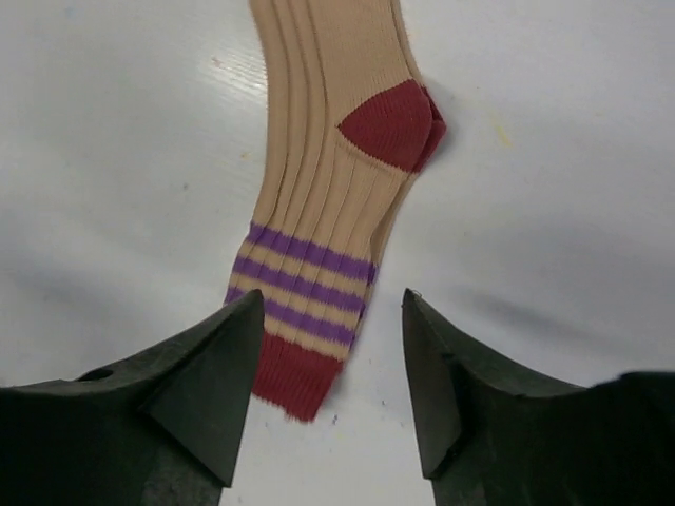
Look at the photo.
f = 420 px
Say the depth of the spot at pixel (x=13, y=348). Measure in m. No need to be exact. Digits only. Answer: 0.31
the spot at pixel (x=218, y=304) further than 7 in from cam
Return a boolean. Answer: True
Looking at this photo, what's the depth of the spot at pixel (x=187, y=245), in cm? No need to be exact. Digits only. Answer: 26
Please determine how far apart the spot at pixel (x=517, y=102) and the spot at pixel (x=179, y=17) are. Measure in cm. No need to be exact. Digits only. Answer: 19
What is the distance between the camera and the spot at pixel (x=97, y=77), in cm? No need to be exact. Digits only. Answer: 25
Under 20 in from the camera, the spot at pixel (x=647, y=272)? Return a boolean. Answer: True
